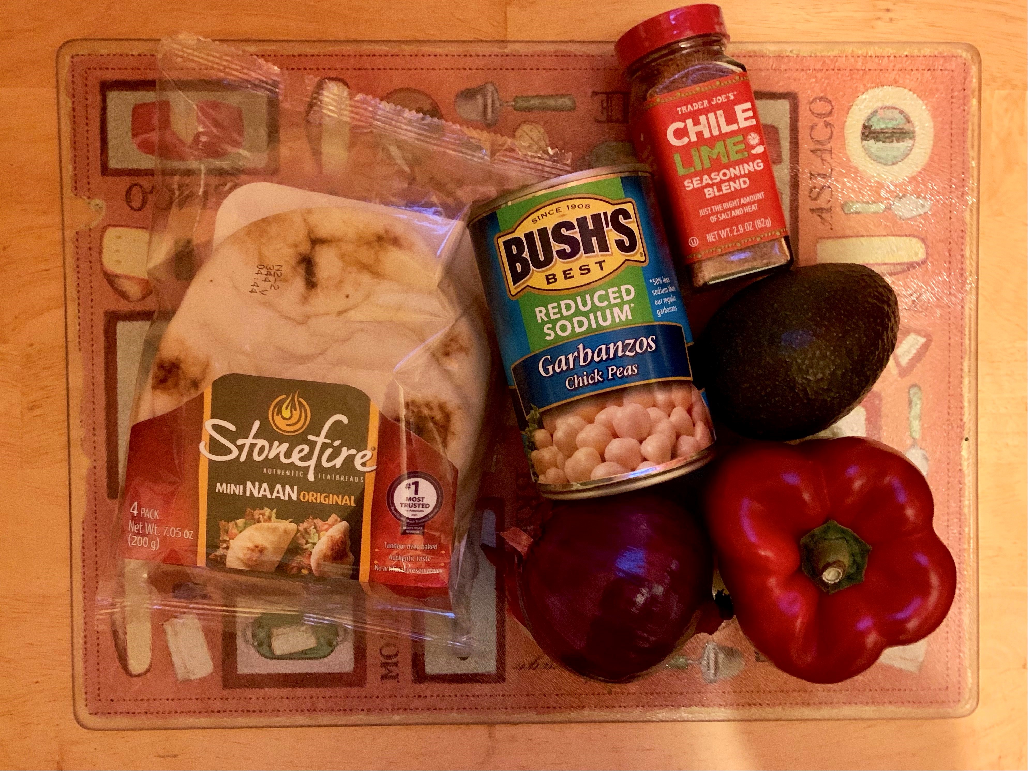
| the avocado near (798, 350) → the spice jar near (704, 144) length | 8.3 cm |
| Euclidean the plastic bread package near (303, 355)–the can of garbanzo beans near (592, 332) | 10.6 cm |
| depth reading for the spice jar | 36.2 cm |
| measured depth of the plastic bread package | 36.2 cm |
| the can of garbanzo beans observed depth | 34.5 cm |
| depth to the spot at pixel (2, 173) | 40.6 cm |
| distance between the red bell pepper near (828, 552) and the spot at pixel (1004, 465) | 11.7 cm |
